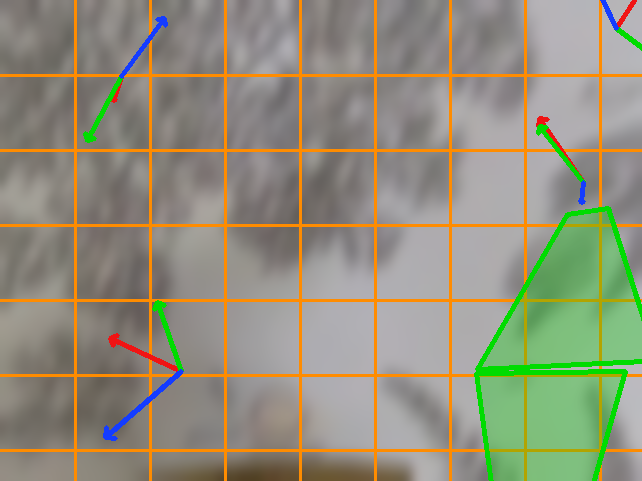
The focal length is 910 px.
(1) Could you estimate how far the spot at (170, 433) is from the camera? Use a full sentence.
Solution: The z-distance from the camera to the spot at (170, 433) is 5.0 in.
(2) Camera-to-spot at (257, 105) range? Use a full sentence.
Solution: The depth of the spot at (257, 105) is 4.7 in.
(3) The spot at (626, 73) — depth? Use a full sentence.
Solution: The distance from the camera to the spot at (626, 73) is 4.8 in.
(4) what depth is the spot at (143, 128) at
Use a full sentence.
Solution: From where the picture was taken, the spot at (143, 128) is about 4.7 in away.
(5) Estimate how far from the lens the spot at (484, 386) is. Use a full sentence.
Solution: Along the camera's viewing axis, the spot at (484, 386) is 5.0 in out.
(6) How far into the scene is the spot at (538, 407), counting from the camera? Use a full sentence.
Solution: The photo places the spot at (538, 407) at a depth of 5.1 in.
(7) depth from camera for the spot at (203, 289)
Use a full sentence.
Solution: Along the camera's viewing axis, the spot at (203, 289) is 4.8 in out.
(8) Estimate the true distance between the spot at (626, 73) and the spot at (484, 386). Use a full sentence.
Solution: Measured point to point, the spot at (626, 73) and the spot at (484, 386) are 1.8 in apart.
